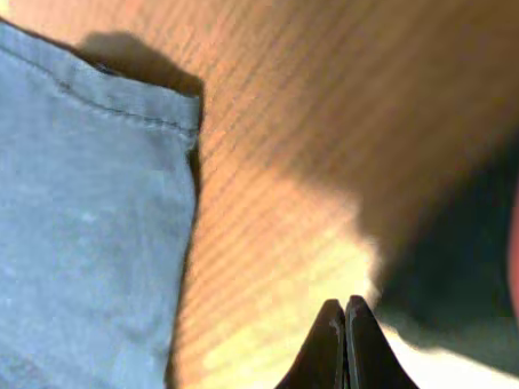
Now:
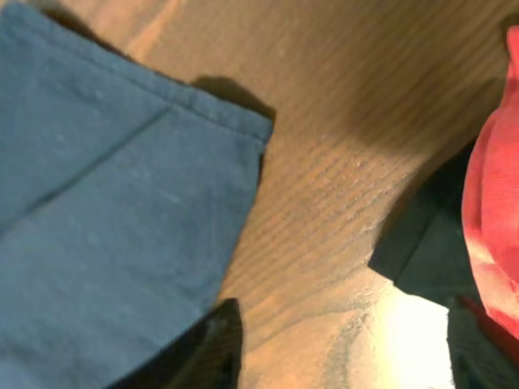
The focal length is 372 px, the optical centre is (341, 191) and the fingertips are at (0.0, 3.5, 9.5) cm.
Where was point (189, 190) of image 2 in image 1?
[104, 205]
